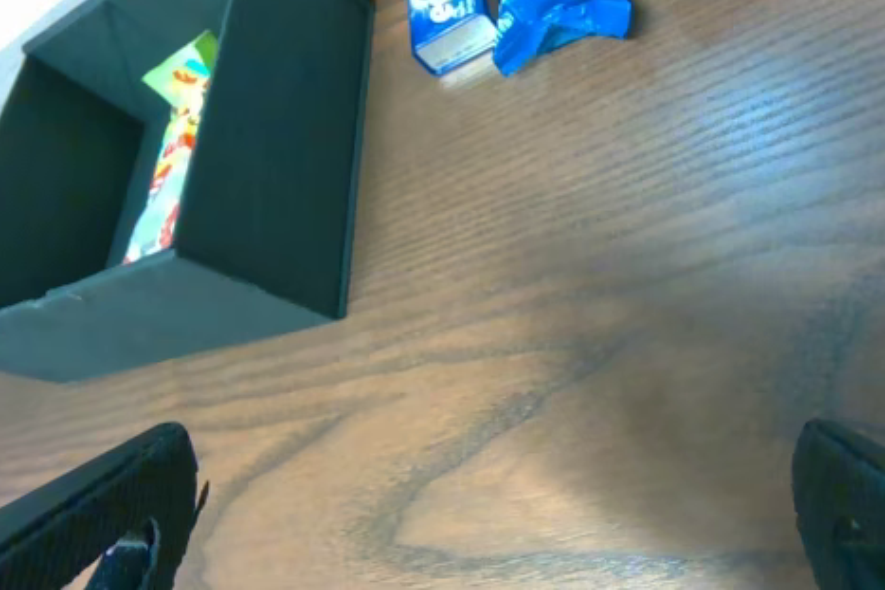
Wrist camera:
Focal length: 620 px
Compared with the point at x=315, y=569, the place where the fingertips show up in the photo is higher.
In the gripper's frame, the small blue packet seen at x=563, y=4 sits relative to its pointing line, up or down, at 5.8 cm up.
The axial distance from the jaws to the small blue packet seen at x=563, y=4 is 17.0 cm.
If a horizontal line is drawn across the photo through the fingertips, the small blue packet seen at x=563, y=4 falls above it.
